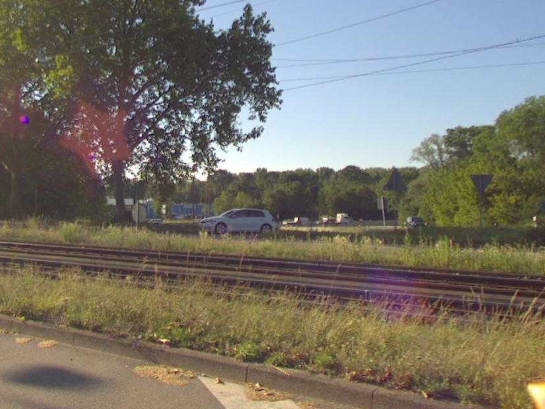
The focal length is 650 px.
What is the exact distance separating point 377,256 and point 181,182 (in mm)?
33031

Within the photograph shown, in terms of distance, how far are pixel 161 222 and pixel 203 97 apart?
28.5 feet

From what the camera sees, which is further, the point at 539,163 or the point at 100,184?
the point at 539,163

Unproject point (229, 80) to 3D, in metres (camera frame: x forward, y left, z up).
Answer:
(35.36, 2.37, 6.52)

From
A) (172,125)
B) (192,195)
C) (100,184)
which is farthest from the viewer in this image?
(100,184)

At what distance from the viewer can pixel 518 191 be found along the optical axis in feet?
278

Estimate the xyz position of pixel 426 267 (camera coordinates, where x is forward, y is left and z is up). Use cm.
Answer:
(1328, -289, -118)

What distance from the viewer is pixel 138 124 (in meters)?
46.7

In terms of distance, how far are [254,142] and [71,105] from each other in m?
12.8

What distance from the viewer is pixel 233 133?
4033 centimetres

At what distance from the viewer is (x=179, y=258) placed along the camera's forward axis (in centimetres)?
1515

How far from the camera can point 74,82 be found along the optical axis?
31.4 m

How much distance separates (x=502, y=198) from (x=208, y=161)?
51408 millimetres

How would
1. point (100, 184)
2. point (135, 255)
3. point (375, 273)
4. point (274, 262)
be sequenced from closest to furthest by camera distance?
1. point (375, 273)
2. point (274, 262)
3. point (135, 255)
4. point (100, 184)

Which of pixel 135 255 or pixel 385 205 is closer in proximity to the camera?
pixel 135 255

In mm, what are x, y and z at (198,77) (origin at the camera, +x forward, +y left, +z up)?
(42454, 4861, 8085)

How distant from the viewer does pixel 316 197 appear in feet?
142

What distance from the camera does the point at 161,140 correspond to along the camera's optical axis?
45.1 m

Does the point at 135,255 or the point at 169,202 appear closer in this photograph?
the point at 135,255

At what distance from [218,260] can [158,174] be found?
3156 centimetres

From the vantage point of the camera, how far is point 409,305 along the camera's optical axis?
9261 mm

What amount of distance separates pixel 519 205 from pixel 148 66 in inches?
2166

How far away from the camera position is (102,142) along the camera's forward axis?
44.3 meters
